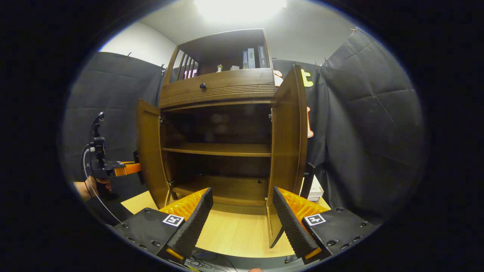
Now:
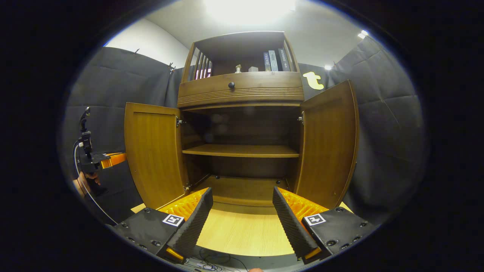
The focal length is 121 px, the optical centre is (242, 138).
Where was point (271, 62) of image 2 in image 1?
[249, 60]
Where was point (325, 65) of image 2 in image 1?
[316, 62]
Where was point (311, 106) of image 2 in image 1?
[276, 102]
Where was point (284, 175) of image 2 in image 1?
[265, 174]
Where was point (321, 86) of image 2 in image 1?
[311, 83]
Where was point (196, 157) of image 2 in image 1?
[180, 155]
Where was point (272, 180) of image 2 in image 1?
[253, 179]
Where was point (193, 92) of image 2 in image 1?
[172, 93]
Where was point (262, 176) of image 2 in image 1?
[246, 174]
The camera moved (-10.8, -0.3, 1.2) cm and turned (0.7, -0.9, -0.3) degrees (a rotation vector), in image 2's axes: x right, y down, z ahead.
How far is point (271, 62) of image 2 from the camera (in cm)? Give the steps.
Same point in image 1: (249, 60)
Lens distortion: too large to triangulate
Depth: about 54.0 cm
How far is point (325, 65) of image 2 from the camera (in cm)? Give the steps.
Same point in image 1: (316, 62)
Lens distortion: too large to triangulate
Depth: about 103.8 cm
